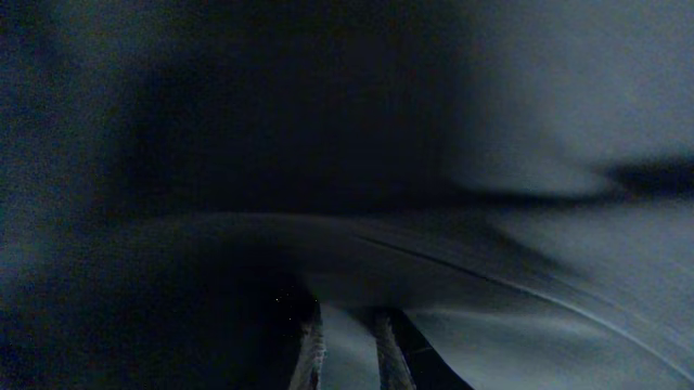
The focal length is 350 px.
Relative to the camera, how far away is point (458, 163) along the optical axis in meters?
0.095

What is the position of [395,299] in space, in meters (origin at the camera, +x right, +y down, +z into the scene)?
(0.014, 0.032, 0.107)

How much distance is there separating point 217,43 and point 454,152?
6.5cm

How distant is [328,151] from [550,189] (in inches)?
2.50

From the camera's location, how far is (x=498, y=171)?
0.096 m

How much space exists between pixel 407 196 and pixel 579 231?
2.13 inches

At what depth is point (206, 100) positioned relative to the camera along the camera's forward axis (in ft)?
0.286

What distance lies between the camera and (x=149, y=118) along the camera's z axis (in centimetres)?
8.9

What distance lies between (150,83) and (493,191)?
0.094 metres

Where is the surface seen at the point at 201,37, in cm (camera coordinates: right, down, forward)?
(-3.5, -3.7, 8.2)

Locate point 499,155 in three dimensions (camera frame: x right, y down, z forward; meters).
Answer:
(0.040, -0.011, 0.095)

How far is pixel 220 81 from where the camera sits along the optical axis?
0.086 meters

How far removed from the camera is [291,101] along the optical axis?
0.088m

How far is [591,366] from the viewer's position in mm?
116

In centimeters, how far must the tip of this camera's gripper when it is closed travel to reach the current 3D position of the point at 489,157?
5.9

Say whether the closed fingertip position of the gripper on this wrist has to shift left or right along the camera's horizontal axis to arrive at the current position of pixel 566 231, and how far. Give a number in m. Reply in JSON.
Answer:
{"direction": "right", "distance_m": 0.065}

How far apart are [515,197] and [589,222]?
25mm

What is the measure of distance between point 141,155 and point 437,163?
0.078m

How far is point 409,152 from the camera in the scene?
93mm

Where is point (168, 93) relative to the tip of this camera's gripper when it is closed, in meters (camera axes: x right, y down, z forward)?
(-0.044, -0.059, -0.009)

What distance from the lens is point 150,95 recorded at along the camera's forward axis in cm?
8.7
